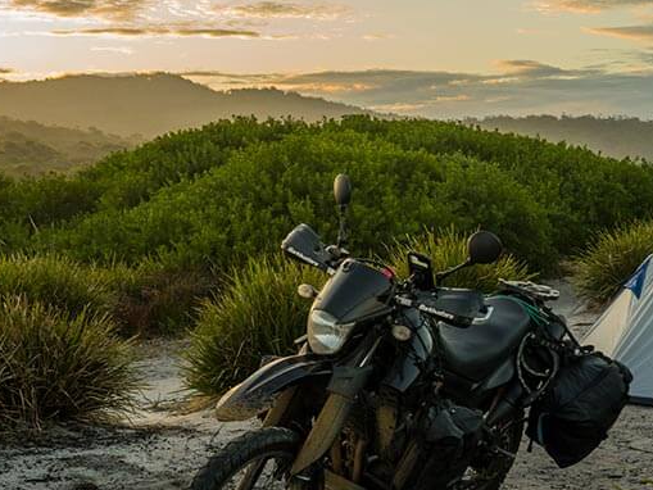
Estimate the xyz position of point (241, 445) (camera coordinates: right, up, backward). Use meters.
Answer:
(-0.38, -0.91, -4.79)

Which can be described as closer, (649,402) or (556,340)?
(556,340)

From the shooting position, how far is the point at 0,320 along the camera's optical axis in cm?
830

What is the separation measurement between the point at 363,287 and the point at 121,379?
165 inches

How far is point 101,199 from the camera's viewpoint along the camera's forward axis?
2018 centimetres

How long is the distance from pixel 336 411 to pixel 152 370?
6.73m

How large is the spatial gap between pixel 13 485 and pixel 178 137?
55.9 ft

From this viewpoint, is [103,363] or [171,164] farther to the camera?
[171,164]

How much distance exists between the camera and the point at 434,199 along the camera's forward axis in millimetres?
17097

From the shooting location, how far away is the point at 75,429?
313 inches

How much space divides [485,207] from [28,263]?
26.0 ft

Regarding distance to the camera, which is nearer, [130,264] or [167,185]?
[130,264]

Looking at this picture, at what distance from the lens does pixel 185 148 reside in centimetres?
2246

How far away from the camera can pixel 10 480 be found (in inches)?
267

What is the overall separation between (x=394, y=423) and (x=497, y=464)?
4.28ft

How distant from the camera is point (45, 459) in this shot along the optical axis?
282 inches

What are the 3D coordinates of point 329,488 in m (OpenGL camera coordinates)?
(0.01, -1.17, -5.16)

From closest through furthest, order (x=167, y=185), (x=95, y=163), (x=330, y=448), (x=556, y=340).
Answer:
(x=330, y=448), (x=556, y=340), (x=167, y=185), (x=95, y=163)

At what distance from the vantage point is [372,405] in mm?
5188

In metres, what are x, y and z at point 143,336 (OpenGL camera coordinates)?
(-2.23, -1.11, -12.75)

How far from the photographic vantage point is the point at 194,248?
48.8 feet

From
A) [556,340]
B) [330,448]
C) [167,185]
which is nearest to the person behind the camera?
[330,448]

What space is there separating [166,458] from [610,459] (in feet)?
10.6
